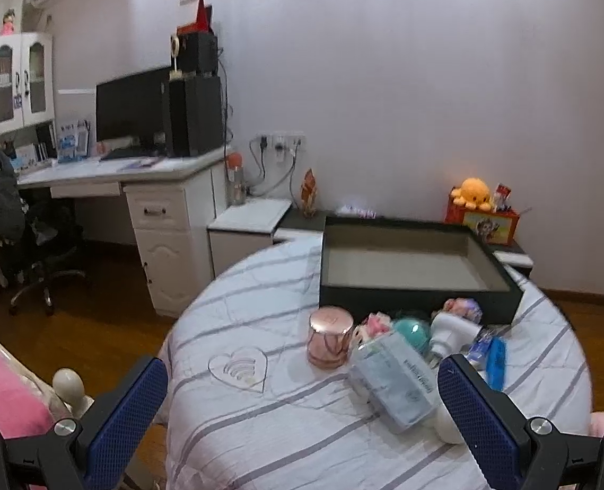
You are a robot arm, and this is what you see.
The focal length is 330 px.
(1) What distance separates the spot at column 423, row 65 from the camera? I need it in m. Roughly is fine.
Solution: 1.26 m
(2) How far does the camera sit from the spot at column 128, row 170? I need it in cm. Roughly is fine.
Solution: 115 cm
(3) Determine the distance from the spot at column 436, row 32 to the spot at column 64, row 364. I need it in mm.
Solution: 2252 mm
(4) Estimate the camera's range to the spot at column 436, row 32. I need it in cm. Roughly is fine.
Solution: 116 cm
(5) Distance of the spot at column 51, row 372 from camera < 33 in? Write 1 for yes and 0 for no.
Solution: 0
